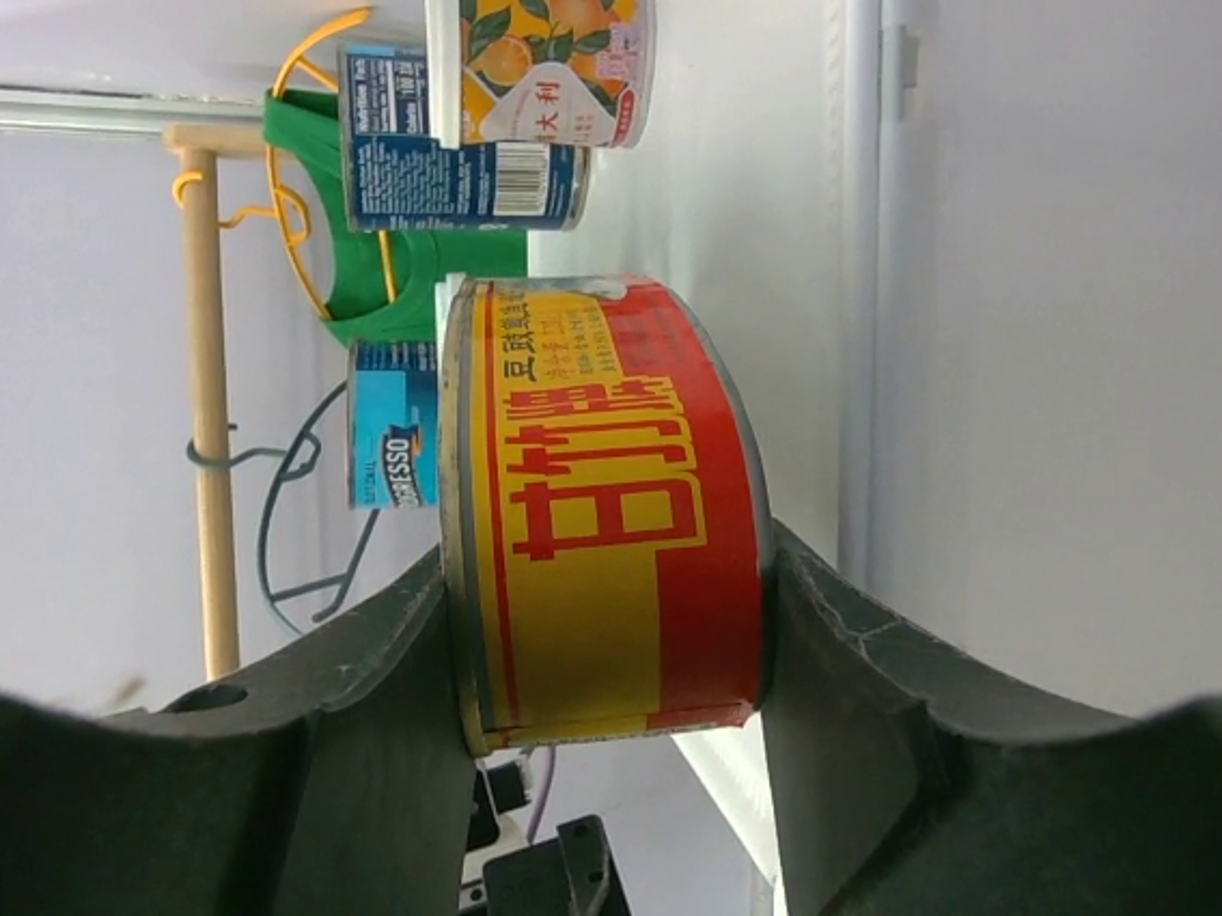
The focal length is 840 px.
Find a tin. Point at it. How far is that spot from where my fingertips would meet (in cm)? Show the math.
Where the fingertips would meet: pixel (620, 542), depth ≈ 14.9 cm
Tin: pixel (604, 518), depth ≈ 10.8 cm
Forward = object depth - fingertip depth = 10.8 - 14.9 = -4.1 cm
Right of the fingertips ≈ -0.2 cm
Down from the fingertips ≈ -0.8 cm
Straight-line distance = sqrt(forward^2 + right^2 + down^2) = sqrt((-4.1)^2 + (-0.2)^2 + (-0.8)^2) = 4.2 cm
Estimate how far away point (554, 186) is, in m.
0.400
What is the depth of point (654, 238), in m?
0.277
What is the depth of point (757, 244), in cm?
18.2
